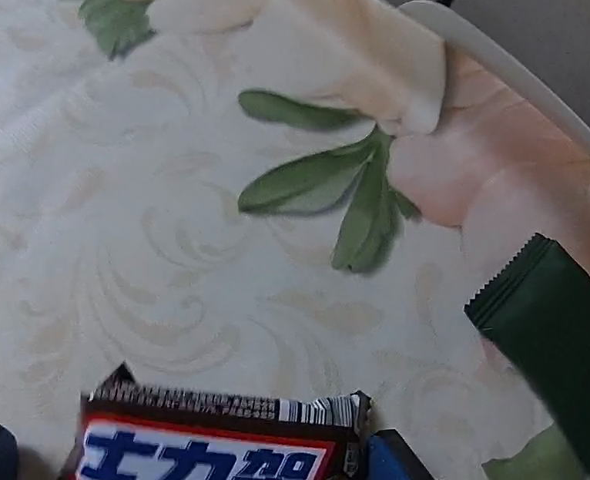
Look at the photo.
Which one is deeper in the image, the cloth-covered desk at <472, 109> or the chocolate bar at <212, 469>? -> the cloth-covered desk
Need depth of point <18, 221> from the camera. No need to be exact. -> 0.13 m
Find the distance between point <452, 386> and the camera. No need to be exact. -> 0.13 m
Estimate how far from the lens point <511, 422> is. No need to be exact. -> 0.13 m
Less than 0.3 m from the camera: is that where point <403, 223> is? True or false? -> true
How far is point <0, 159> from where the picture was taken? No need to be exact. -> 0.14 m
